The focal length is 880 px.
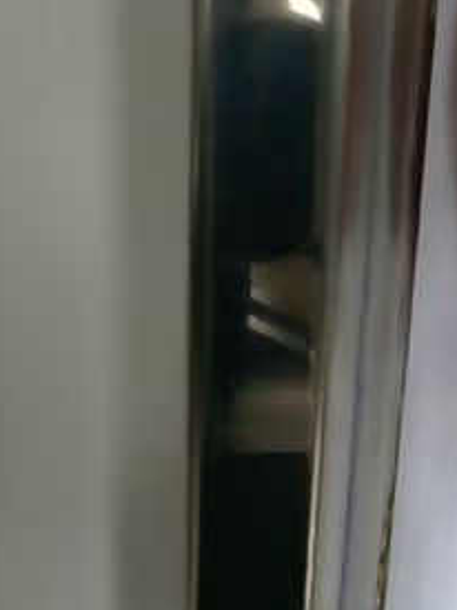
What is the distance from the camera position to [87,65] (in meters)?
0.098

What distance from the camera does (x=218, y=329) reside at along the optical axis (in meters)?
0.073

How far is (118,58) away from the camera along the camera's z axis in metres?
0.098

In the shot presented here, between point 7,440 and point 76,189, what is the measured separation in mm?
33

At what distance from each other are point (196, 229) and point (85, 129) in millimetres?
34

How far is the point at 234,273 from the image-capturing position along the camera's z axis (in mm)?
71

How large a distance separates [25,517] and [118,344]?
1.06 inches

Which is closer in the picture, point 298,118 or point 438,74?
point 298,118

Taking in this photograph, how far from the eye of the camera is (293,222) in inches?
2.77

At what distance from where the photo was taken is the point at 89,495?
111 millimetres

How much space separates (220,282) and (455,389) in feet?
0.145

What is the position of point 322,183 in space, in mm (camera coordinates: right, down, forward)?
(7, -9, 70)

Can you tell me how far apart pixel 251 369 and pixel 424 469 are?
1.68 inches

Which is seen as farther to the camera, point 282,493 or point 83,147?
point 83,147

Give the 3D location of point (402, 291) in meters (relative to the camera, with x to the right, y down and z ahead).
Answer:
(0.019, -0.001, 0.096)

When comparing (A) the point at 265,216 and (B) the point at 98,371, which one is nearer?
(A) the point at 265,216

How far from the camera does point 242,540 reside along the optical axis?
7.7cm

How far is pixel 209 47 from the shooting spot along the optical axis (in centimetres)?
6.8

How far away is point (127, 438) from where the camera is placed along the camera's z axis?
10.9 centimetres

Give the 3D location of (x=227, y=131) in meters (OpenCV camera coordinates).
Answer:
(0.000, -0.013, 0.069)
